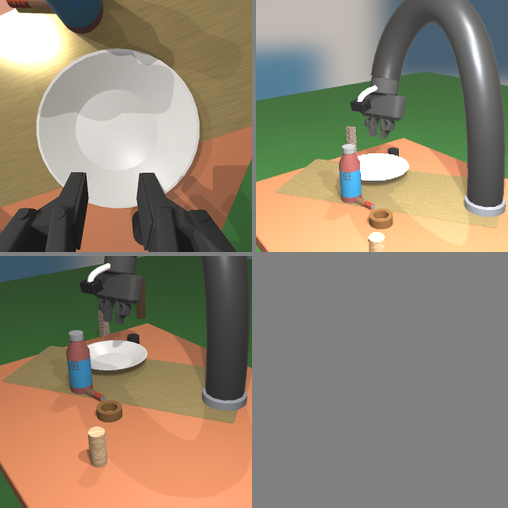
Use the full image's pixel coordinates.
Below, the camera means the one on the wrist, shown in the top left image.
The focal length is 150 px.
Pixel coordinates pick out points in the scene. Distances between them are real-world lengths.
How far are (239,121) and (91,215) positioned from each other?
0.226 meters

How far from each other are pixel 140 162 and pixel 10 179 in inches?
7.05

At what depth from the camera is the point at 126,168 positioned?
197mm

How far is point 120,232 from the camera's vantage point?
0.219 metres

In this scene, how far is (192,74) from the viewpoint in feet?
0.602

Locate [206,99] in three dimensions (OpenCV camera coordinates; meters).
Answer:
(0.093, -0.032, 0.189)

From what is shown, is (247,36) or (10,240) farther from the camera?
(247,36)

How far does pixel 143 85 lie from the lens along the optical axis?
6.88 inches

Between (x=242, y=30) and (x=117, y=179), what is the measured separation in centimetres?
21.8

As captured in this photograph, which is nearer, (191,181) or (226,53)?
(226,53)

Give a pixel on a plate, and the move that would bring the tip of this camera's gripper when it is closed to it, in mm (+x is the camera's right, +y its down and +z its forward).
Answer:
(117, 124), offset (-2, -38, 94)

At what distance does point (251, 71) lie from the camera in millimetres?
185

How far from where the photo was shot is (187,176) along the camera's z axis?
0.207m

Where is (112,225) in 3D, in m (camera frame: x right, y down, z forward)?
(-0.020, 0.140, 0.217)

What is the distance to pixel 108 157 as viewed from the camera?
0.636 feet

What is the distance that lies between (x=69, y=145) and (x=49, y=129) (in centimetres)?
3.0

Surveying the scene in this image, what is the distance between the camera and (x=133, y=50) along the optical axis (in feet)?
0.505

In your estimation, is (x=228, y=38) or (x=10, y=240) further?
(x=228, y=38)
